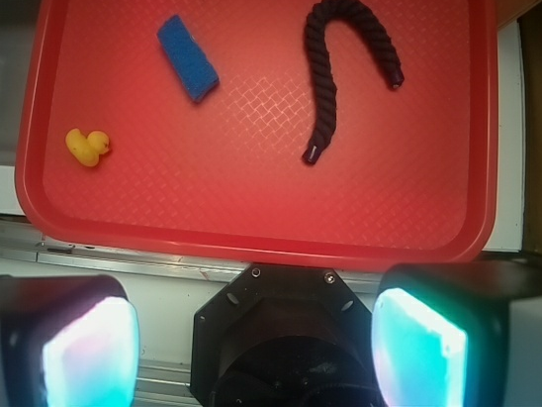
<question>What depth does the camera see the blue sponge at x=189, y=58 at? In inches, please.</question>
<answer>approximately 10.6 in</answer>
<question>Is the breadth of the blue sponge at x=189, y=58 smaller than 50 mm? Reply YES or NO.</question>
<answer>YES</answer>
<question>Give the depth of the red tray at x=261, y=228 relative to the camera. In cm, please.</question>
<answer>approximately 28.2 cm</answer>
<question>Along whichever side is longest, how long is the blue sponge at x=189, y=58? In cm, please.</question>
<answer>approximately 7.3 cm</answer>
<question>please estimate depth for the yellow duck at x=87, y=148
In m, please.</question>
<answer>approximately 0.266 m</answer>
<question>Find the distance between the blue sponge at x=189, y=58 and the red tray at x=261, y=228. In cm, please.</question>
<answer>approximately 15.5 cm</answer>
